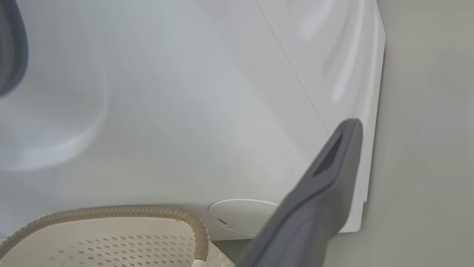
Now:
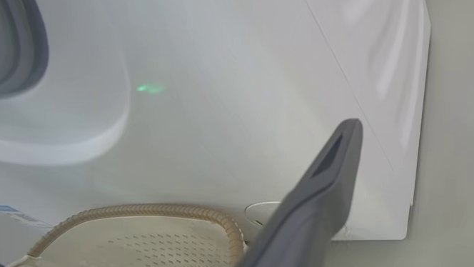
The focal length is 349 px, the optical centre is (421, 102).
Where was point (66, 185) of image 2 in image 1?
[30, 190]
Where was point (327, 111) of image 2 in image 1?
[286, 113]
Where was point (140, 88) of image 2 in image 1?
[113, 96]
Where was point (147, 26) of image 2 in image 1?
[129, 42]
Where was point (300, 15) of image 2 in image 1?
[262, 32]
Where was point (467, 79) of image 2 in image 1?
[419, 86]
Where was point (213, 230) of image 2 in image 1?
[177, 229]
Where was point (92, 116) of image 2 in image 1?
[62, 122]
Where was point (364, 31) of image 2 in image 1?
[320, 44]
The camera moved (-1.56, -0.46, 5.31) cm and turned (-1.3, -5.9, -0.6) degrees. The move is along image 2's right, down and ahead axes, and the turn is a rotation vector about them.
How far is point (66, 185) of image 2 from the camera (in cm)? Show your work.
Same point in image 1: (30, 190)
Lens distortion: too large to triangulate
Estimated depth ≈ 36.6 cm
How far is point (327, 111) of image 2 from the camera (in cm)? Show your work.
Same point in image 1: (286, 113)
Lens distortion: small
With the camera's turn undone = (286, 113) rotated by (1.3, 5.9, 0.6) degrees = (326, 104)
Disparity in y = 104 - 111 = -7 px, too small to triangulate
Estimated depth ≈ 26.2 cm
